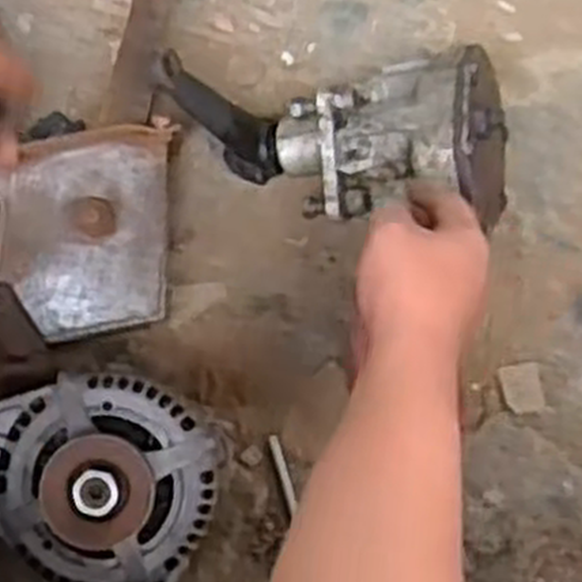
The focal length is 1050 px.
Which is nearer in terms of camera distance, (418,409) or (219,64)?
(418,409)

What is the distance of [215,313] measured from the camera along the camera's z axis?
78.2 centimetres

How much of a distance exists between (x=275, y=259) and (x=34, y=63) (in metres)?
0.237

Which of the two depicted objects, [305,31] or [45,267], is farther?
[305,31]

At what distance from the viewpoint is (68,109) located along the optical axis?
793 mm

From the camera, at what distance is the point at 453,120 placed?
0.695m

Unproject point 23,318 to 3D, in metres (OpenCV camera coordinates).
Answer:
(-0.179, 0.019, 0.692)

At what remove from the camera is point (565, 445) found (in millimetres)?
766

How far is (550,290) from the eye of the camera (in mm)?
799

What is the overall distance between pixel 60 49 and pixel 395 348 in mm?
411

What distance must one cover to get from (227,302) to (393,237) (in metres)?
0.236

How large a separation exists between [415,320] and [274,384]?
10.01 inches

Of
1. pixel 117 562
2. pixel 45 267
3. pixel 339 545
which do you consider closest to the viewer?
pixel 339 545

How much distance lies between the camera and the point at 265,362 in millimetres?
779

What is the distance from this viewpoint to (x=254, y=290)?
0.797 meters

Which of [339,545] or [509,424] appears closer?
[339,545]

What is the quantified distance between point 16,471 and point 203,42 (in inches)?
14.80

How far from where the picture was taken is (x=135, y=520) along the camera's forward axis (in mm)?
587

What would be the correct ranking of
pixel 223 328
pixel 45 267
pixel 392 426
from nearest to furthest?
pixel 392 426 < pixel 45 267 < pixel 223 328

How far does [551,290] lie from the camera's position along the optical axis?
799 millimetres

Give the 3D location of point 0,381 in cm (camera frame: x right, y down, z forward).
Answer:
(-18.1, 5.6, 64.1)

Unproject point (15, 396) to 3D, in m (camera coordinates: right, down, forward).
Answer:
(-0.166, 0.064, 0.620)

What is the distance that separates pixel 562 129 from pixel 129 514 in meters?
0.459
